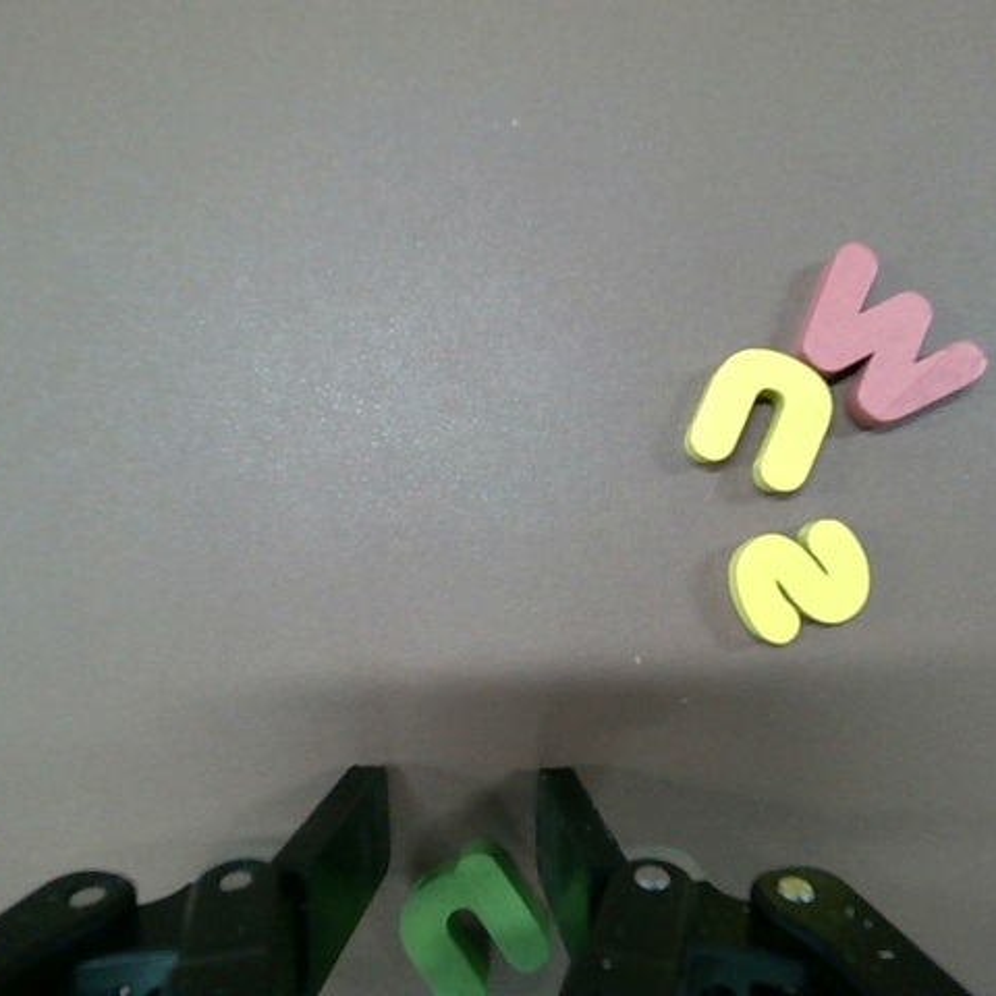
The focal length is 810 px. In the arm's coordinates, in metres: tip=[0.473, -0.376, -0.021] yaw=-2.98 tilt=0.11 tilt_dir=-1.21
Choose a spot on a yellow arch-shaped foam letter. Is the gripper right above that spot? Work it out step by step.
Yellow arch-shaped foam letter: pixel (768, 374)
Spot straight below the gripper: (460, 811)
Gap right in the image ≈ 0.062 m
Gap up in the image ≈ 0.085 m
Image right, in the arm's axes = (cos(yaw), sin(yaw)) = (cos(-2.98), sin(-2.98)) = (-0.987, -0.161)
Image up, in the arm's axes = (-sin(yaw), cos(yaw)) = (0.161, -0.987)
Move = gap right * image right + gap up * image up = 0.062 * (-0.987, -0.161) + 0.085 * (0.161, -0.987) = (-0.048, -0.094) m
Goal = tip + move = (0.473, -0.376) + (-0.048, -0.094) = (0.425, -0.470) m
Length of the move = sqrt((-0.048)^2 + (-0.094)^2) = 0.106 m
Lined up (within 0.02 m)? 0.106 >= 0.02, so no
